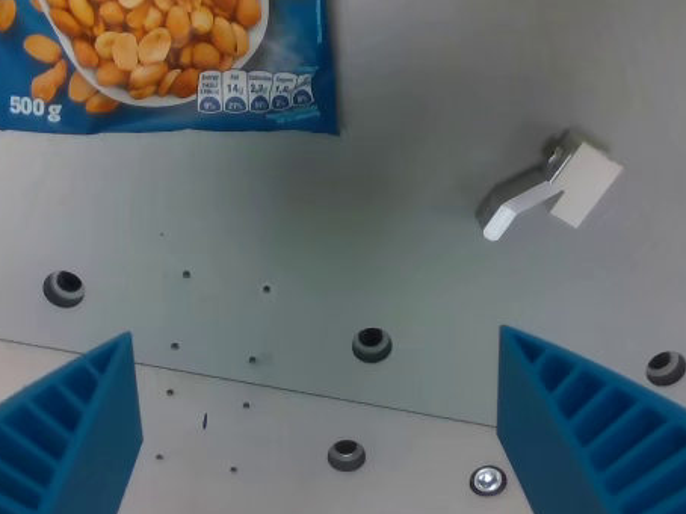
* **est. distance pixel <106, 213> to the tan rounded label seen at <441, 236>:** Tan rounded label not visible
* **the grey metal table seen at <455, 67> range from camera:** 36.6 cm
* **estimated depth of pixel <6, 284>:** 39.7 cm
